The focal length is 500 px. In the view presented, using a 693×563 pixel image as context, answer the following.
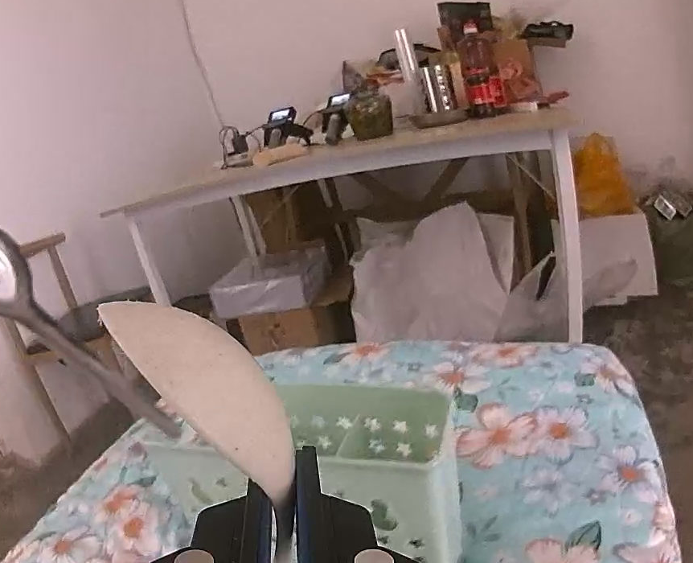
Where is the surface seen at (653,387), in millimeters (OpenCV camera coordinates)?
(823, 247, 1108)

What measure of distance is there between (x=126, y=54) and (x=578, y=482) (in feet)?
7.472

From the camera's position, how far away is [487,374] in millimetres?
435

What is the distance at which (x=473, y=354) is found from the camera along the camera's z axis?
1.575ft

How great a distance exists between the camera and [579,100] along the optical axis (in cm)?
173.3

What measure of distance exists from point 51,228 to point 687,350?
2130mm

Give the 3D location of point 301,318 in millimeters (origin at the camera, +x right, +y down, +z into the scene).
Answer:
(-121, 99, 1345)

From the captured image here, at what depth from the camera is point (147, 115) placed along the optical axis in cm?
199.3

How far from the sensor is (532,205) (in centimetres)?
162.6

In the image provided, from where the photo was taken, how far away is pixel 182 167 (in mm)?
2173

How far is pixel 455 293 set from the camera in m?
1.475

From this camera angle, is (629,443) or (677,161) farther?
(677,161)

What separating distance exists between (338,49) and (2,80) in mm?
1391

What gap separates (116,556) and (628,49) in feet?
7.105

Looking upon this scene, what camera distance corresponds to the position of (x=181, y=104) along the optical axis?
7.203 ft

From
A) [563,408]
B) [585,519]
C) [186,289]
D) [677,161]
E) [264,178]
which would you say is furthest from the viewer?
[186,289]

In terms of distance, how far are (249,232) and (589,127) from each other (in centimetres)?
140.5

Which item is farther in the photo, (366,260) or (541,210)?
(541,210)

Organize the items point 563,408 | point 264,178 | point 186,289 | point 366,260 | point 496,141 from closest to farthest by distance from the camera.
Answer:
point 563,408, point 496,141, point 264,178, point 366,260, point 186,289

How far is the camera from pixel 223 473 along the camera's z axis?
245 mm

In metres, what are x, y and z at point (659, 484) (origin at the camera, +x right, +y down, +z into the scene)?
(0.238, 0.138, 0.290)

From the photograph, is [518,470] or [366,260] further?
[366,260]

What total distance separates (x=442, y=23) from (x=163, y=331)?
5.982ft
